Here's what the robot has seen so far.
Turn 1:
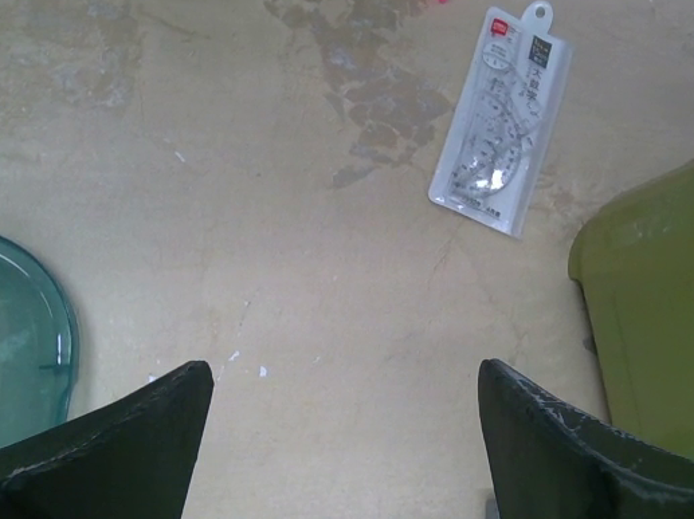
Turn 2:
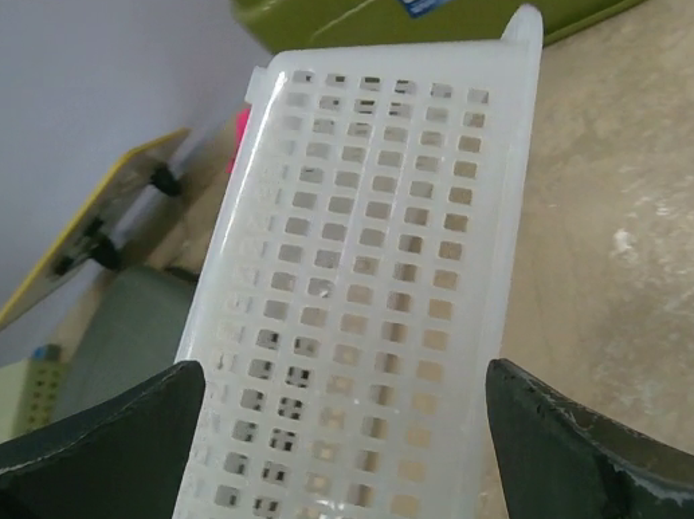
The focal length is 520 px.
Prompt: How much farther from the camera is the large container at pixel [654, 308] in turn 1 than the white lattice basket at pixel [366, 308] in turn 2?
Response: 0.145 m.

